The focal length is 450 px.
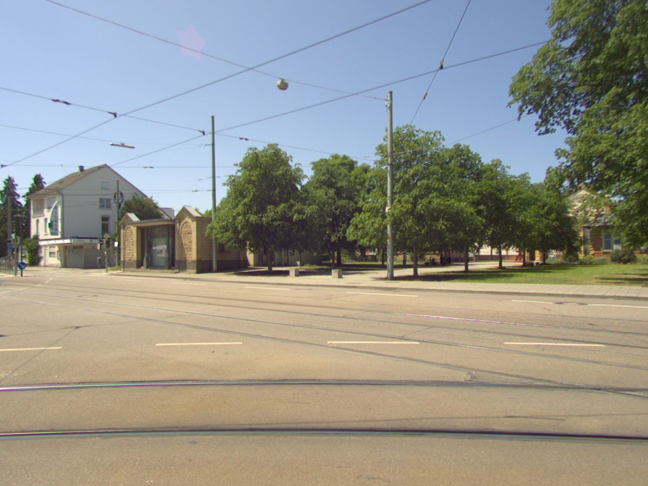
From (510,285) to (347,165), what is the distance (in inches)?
1197

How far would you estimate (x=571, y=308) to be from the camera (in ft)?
43.4

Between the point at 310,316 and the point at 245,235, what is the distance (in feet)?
63.0

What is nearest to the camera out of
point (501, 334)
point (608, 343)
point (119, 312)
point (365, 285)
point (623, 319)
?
point (608, 343)

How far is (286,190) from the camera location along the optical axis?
3263 centimetres

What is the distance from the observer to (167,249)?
38.0 m

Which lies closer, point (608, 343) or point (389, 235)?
point (608, 343)

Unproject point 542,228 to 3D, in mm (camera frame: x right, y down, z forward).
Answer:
(17874, -1113, 37818)

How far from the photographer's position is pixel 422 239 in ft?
77.8

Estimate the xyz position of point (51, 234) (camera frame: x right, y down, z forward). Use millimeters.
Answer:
(-35685, -1067, 57367)

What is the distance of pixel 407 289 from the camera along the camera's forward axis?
838 inches

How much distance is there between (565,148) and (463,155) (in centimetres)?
1242

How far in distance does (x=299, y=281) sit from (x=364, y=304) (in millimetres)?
14244

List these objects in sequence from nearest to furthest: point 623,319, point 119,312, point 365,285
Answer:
point 623,319
point 119,312
point 365,285

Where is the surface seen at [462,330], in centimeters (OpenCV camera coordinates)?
(285, 177, 939)

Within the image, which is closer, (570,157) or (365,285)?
(570,157)

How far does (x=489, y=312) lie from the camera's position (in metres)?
12.3

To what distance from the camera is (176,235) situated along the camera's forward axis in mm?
36996

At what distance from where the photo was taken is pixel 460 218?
24941 millimetres

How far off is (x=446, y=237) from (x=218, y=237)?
52.7 feet

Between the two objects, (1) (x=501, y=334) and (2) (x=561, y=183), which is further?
(2) (x=561, y=183)

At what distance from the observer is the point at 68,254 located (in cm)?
5668

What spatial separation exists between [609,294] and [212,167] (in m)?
28.3
